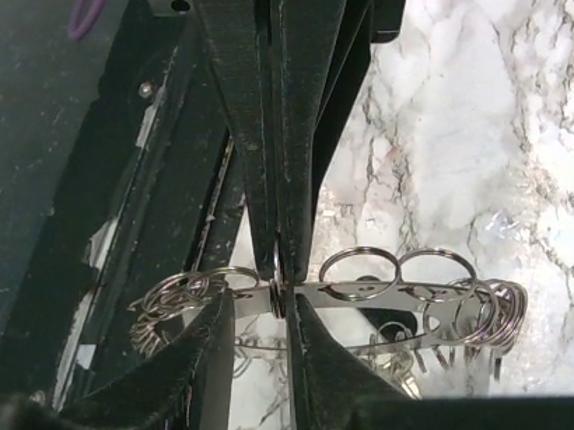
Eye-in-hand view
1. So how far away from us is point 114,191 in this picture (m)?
0.406
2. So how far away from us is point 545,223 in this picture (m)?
0.322
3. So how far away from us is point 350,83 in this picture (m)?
0.167
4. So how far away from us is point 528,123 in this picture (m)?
0.348
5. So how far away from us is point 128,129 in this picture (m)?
0.424
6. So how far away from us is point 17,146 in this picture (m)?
0.447
